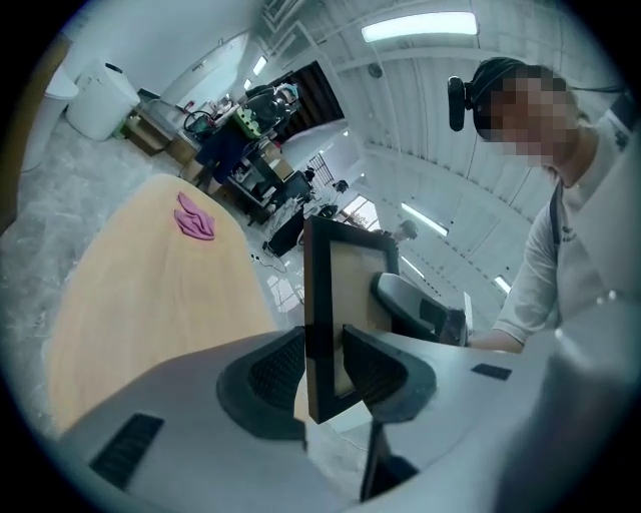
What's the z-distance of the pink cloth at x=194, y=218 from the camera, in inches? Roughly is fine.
I'd estimate 16 in.
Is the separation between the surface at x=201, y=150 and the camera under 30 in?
No.
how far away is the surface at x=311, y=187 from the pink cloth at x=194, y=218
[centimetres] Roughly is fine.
I get 296 cm.
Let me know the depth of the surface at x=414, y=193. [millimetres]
About 2876 mm from the camera.
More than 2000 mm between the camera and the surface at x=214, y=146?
No.
